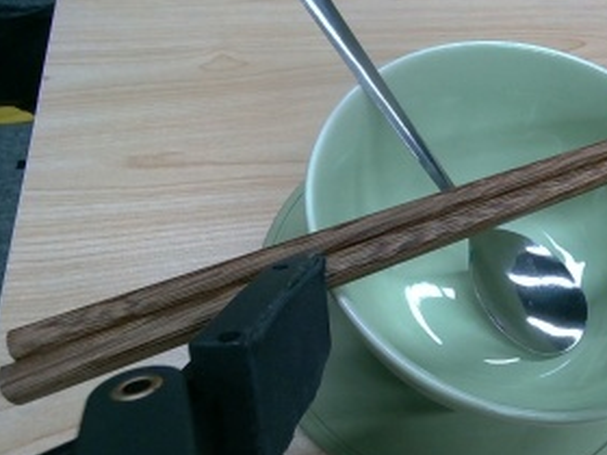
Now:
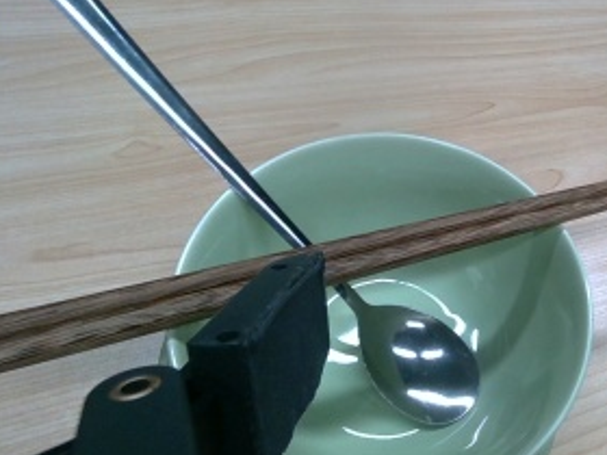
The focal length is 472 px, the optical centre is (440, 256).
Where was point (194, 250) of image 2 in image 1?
[325, 143]
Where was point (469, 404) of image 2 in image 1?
[577, 337]
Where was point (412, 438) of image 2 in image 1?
[518, 366]
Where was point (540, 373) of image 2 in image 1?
out of view
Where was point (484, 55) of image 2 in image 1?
out of view
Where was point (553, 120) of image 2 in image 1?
out of view
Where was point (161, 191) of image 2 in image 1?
[249, 107]
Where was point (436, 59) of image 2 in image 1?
out of view
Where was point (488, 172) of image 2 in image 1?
out of view
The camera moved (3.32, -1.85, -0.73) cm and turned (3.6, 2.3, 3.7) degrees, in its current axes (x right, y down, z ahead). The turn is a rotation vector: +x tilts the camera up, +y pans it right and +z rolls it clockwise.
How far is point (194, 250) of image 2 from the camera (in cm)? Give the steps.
Same point in image 1: (325, 143)
Lens distortion: small
With the camera's turn undone = (325, 143) rotated by (-3.6, -2.3, -3.7) degrees = (300, 181)
Disparity in x = 300 - 194 = 106 px
Pixels from centre = 300 - 440 = -140 px
Depth = (focal length * move right - pixels from centre * move ahead) / disparity = (472 * 3.32 - (-140) * (-0.73)) / 106 = (1567.04 - 102.2) / 106 = 1464.84 / 106 = 13.8 cm
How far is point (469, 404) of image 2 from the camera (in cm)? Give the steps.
Same point in image 1: (577, 337)
Lens distortion: small
With the camera's turn undone = (577, 337) rotated by (-3.6, -2.3, -3.7) degrees = (564, 358)
Disparity in x = 564 - 469 = 95 px
Pixels from centre = 564 - 440 = 124 px
Depth = (focal length * move right - pixels from centre * move ahead) / disparity = (472 * 3.32 - 124 * (-0.73)) / 95 = (1567.04 - (-90.52)) / 95 = 1657.56 / 95 = 17.4 cm
